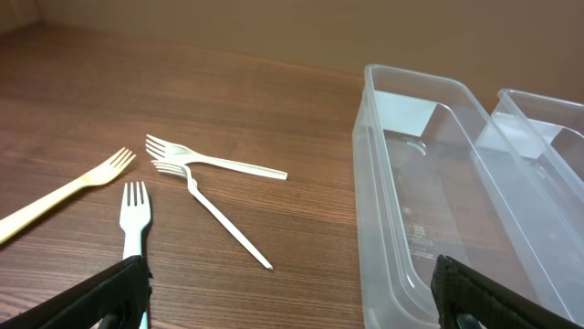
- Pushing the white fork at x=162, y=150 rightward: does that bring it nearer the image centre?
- Yes.
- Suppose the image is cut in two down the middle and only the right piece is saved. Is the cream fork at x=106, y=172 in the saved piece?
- No.
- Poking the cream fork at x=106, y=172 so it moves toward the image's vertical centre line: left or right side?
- Left.
